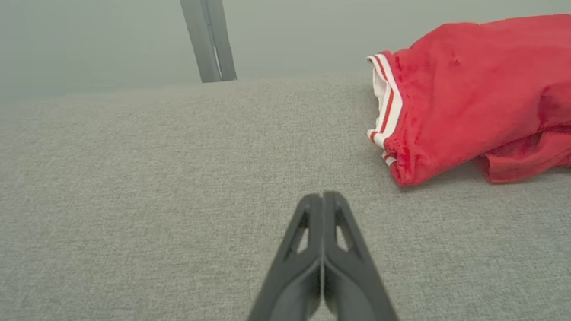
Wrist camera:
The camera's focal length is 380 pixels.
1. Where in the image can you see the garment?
(523,95)
